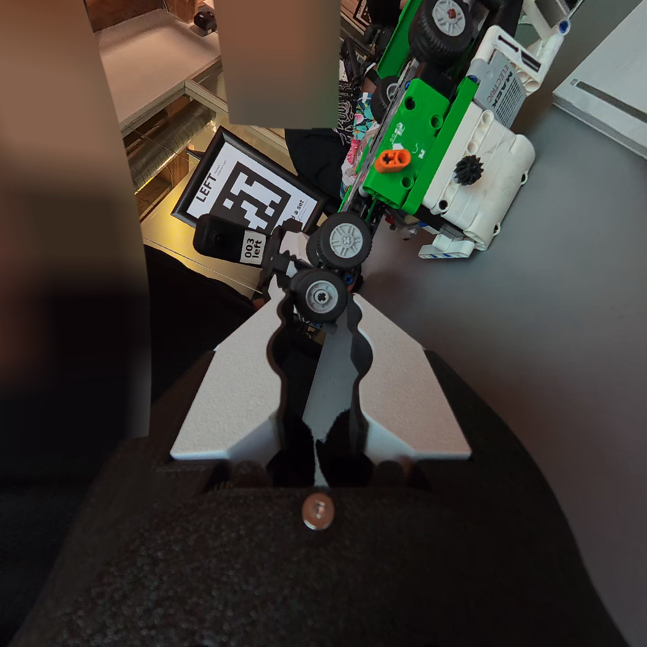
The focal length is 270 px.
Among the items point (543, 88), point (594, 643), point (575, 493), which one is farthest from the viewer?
point (543, 88)

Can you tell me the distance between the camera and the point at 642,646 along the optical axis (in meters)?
0.061

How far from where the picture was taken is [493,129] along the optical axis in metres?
0.146

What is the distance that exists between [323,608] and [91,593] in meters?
0.035

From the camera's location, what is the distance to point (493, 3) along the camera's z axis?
0.462 feet

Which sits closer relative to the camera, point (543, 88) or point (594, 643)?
point (594, 643)

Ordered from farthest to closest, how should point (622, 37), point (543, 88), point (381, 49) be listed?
point (381, 49) → point (543, 88) → point (622, 37)

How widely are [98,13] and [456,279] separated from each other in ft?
14.177

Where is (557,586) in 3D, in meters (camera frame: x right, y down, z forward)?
(0.038, 0.042, 0.044)

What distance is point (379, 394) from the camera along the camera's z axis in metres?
0.078

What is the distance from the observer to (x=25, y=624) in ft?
0.134

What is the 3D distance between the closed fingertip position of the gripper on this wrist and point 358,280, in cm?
22.8

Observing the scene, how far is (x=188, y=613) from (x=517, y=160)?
21.6 cm

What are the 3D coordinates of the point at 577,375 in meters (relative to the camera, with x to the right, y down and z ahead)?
(0.089, 0.018, 0.095)

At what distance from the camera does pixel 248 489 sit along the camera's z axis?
5.3cm

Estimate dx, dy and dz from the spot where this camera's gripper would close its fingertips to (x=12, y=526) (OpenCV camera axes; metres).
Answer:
(-0.225, 0.163, 0.045)

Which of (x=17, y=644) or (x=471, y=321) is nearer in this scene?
(x=17, y=644)

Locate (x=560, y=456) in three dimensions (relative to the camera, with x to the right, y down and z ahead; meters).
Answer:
(0.078, 0.044, 0.089)

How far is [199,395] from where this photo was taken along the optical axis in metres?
0.077

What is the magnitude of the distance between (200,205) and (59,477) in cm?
60.7

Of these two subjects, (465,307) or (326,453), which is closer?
(465,307)

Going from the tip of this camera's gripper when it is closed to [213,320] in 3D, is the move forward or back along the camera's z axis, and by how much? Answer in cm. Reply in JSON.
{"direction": "forward", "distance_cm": 21.0}

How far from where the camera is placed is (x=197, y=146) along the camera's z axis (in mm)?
3852

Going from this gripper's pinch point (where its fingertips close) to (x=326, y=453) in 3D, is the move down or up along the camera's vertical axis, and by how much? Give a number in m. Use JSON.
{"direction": "down", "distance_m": 0.131}

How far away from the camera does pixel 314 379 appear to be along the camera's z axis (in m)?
0.378

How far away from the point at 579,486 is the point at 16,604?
13.19 inches

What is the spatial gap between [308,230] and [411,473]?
0.710m
